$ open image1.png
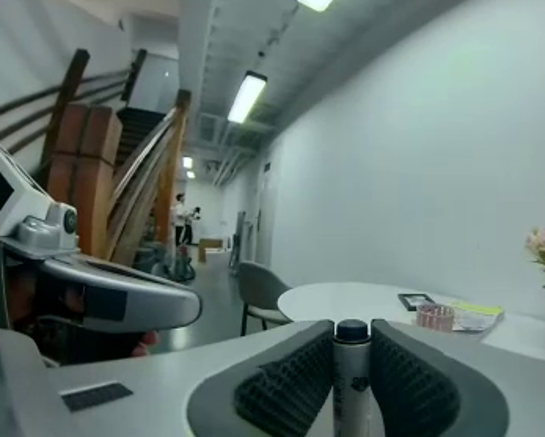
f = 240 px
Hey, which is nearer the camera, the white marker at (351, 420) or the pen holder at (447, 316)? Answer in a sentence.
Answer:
That's the white marker.
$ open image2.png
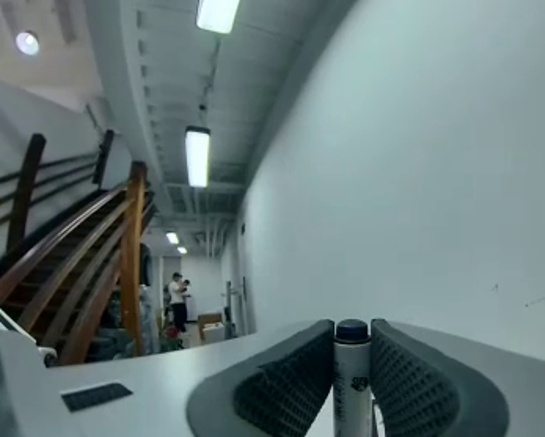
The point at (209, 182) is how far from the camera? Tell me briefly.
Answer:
About 3.36 m.
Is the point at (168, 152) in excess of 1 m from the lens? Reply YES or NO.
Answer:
YES
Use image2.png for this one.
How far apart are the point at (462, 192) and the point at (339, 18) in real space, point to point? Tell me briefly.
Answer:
1.09 m or so.
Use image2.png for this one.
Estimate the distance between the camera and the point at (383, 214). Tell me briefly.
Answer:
About 0.64 m.
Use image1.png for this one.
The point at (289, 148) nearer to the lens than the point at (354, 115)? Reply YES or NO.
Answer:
NO
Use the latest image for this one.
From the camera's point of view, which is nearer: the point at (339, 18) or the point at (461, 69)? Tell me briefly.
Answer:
The point at (461, 69).
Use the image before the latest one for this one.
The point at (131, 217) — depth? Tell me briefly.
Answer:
Approximately 1.51 m.
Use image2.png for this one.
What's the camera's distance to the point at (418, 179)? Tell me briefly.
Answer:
About 0.51 m.
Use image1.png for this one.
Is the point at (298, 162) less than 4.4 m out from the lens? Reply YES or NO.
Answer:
YES
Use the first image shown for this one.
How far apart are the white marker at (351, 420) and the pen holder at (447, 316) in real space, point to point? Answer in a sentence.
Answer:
I get 0.45 m.
